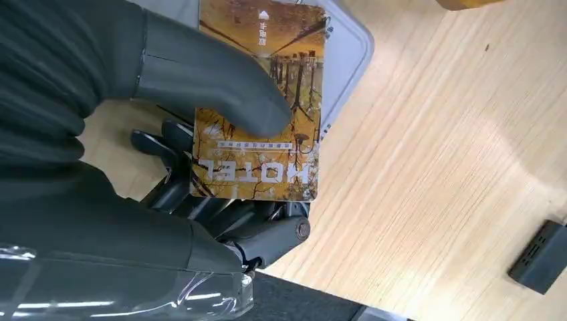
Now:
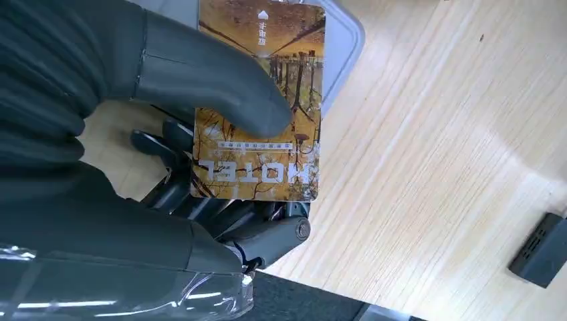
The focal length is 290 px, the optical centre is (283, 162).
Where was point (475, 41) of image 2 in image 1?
[480, 52]
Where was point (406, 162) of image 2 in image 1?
[410, 168]
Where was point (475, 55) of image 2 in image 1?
[479, 65]
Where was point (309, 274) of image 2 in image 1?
[312, 276]
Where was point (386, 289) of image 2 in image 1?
[387, 293]
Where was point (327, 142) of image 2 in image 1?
[335, 146]
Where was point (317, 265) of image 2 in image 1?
[321, 266]
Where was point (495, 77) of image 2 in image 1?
[498, 86]
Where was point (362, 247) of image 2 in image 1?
[365, 250]
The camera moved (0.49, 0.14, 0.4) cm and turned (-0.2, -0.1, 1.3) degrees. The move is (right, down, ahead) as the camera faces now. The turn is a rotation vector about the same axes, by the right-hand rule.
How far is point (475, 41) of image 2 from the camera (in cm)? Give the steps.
Match in image 1: (480, 52)
Lens distortion: small
With the camera's turn undone = (480, 52) rotated by (0.2, 0.1, -1.3) degrees = (478, 46)
Parallax in y = 46 - 41 = 5 px, too small to triangulate
Depth ≈ 18.4 cm
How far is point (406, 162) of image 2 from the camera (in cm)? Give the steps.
Match in image 1: (410, 168)
Lens distortion: small
With the camera's turn undone = (410, 168) rotated by (0.2, 0.1, -1.3) degrees = (411, 164)
Parallax in x = 411 - 406 = 5 px, too small to triangulate
Depth ≈ 19.9 cm
